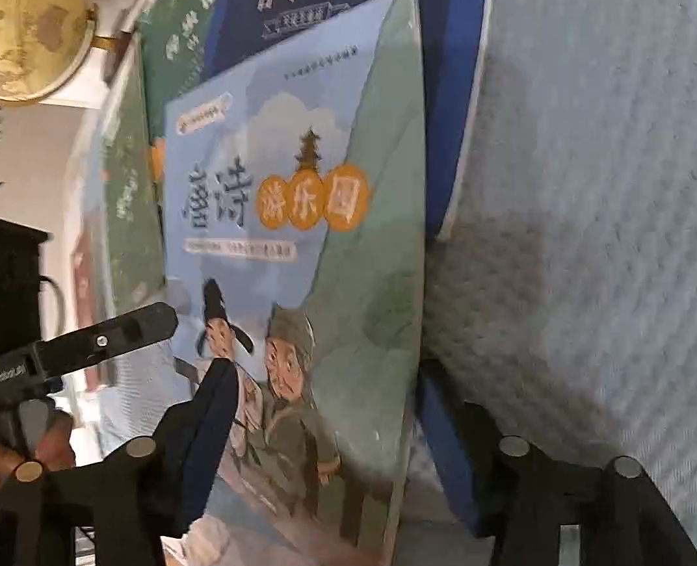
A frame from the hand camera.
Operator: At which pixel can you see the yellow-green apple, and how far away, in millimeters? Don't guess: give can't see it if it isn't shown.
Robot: can't see it
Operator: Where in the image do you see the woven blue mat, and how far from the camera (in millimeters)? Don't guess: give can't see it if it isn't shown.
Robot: (644, 196), 71 mm
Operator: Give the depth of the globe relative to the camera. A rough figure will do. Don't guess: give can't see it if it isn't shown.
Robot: 289 mm.
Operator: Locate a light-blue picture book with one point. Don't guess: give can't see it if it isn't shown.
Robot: (306, 261)
